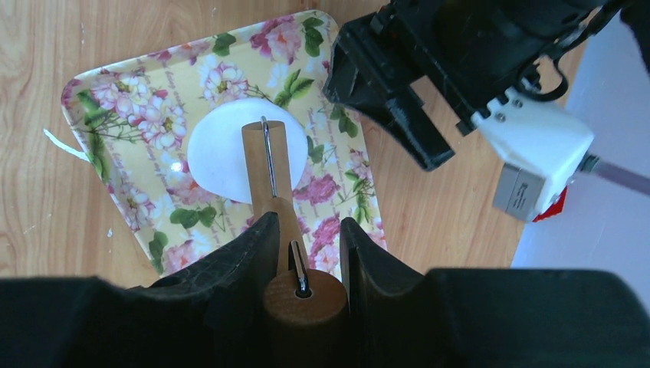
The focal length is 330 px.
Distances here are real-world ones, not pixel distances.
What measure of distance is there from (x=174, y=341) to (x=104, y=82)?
0.233 meters

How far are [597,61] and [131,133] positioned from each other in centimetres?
60.1

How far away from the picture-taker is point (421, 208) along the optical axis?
40.9 centimetres

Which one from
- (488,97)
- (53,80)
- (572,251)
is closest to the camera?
(488,97)

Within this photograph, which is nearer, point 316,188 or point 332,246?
point 316,188

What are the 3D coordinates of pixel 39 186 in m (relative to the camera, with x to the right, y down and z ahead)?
(-0.199, 0.003, 0.229)

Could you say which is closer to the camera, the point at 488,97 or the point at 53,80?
the point at 488,97

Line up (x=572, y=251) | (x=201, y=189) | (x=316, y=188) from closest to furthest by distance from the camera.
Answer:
(x=201, y=189), (x=316, y=188), (x=572, y=251)

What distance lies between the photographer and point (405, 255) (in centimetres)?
42.0

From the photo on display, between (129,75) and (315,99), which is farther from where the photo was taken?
(315,99)

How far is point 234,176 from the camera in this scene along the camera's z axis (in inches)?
11.01

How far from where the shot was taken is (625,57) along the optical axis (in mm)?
445

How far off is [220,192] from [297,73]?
0.122 m

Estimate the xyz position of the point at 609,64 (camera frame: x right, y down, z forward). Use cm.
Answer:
(40.6, -16.6, 45.9)

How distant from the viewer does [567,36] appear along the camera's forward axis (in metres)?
0.162

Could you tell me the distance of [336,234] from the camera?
1.163ft

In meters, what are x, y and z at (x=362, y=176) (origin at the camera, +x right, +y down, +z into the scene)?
(0.043, -0.006, 0.343)

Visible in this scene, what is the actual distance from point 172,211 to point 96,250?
63mm

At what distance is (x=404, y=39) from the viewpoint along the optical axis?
190 millimetres

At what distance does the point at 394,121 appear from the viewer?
0.207 meters

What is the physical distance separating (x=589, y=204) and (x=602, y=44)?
231 millimetres

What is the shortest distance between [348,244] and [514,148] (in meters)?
0.129

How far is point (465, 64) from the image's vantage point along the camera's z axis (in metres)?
0.181
